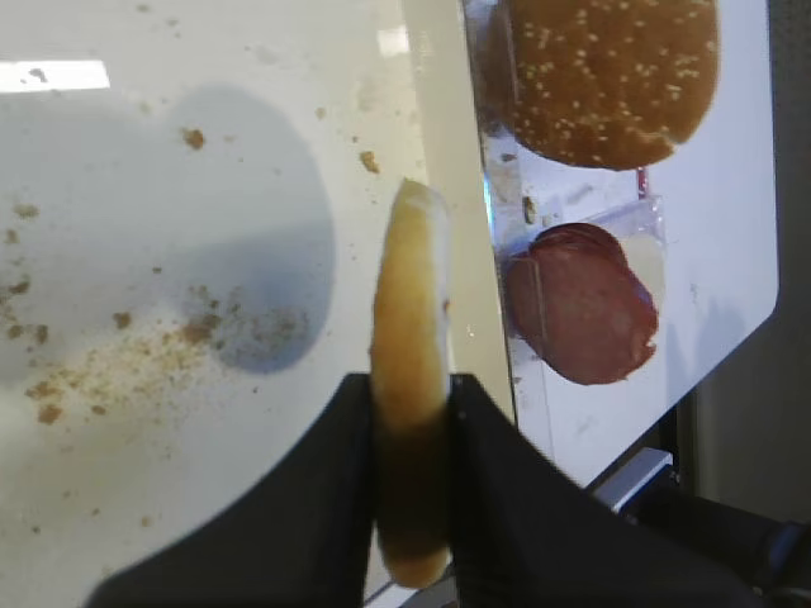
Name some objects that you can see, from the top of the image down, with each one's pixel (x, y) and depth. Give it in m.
sesame burger bun: [610, 84]; 0.236 m
white cutting board: [195, 195]; 0.195 m
salami slice: [574, 297]; 0.263 m
sesame burger bun: [408, 350]; 0.102 m

